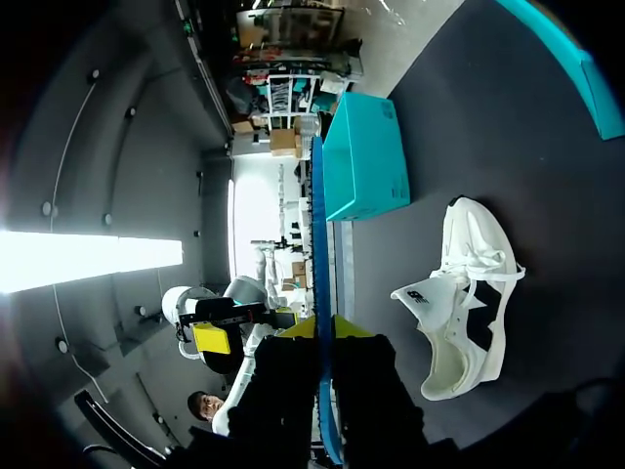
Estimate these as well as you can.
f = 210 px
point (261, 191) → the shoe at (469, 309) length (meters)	4.80
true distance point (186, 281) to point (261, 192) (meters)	2.63
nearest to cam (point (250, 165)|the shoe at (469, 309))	shoe at (469, 309)
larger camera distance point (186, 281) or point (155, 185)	point (186, 281)
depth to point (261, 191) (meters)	4.52
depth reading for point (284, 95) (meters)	2.83
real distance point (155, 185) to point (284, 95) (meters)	2.68
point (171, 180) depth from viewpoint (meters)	2.95
